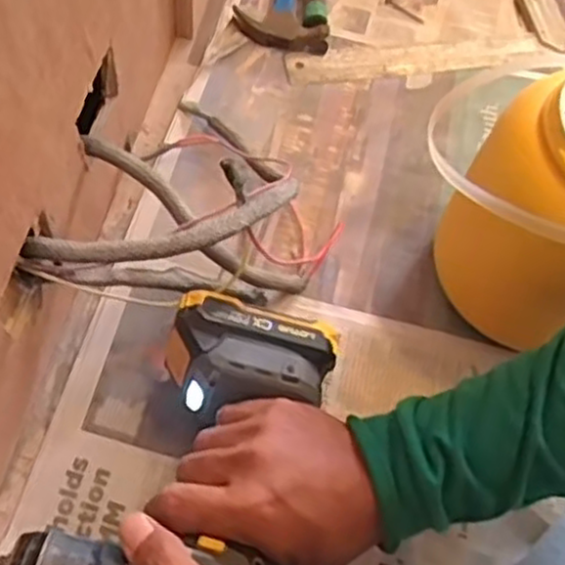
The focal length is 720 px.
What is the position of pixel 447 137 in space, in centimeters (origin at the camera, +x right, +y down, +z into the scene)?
(15.5, -13.8, 67.8)

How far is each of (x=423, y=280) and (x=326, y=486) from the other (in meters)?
0.237

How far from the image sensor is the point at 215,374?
487 millimetres

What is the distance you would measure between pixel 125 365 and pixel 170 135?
22.7 centimetres

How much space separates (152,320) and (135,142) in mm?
174

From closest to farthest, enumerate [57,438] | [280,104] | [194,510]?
[194,510], [57,438], [280,104]

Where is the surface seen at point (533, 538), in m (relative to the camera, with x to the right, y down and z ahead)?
(0.171, 0.172, 0.542)

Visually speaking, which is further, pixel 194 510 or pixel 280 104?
pixel 280 104

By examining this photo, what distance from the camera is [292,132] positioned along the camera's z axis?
2.216 feet

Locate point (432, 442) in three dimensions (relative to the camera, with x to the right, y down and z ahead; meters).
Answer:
(0.083, 0.087, 0.429)

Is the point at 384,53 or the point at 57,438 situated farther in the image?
the point at 384,53

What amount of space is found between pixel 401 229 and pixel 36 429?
0.343m

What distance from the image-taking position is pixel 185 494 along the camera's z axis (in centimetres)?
42.5

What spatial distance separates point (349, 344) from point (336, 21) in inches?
13.96

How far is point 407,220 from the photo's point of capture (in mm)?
649

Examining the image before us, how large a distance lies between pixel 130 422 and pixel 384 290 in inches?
9.15

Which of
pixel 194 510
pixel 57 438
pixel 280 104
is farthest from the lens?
pixel 280 104

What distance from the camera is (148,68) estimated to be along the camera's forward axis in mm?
638

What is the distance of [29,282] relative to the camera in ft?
1.557

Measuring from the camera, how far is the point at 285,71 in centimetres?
70.3

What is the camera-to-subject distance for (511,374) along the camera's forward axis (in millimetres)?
446

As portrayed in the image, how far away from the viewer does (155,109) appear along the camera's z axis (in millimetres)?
675
